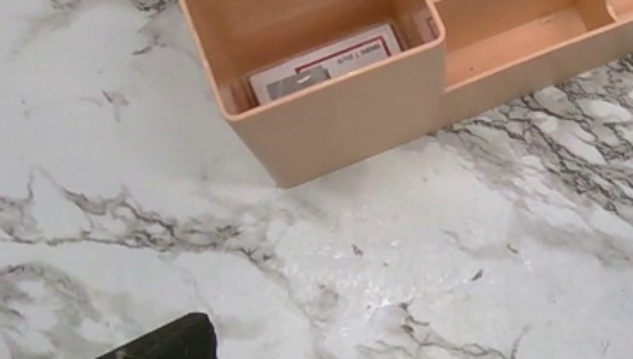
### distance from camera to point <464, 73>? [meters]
0.344 m

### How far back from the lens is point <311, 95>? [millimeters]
271 mm

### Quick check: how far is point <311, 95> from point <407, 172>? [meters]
0.090 m

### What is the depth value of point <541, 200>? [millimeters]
331 mm

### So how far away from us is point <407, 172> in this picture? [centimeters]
34.6 cm

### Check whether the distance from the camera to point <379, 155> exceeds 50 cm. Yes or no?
no

